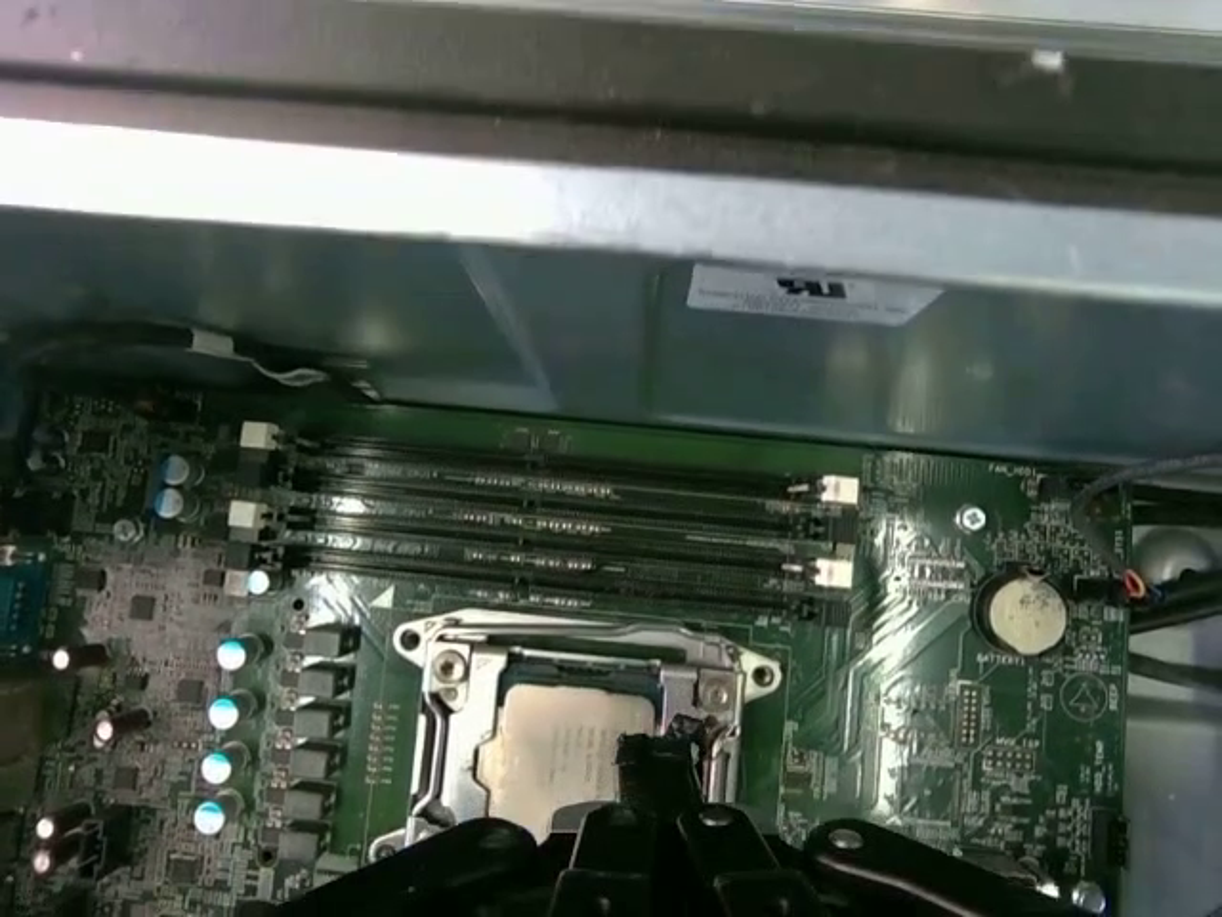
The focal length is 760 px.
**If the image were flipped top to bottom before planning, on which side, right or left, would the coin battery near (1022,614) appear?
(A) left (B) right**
B

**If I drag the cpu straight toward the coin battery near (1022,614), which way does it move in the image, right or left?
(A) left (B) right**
B

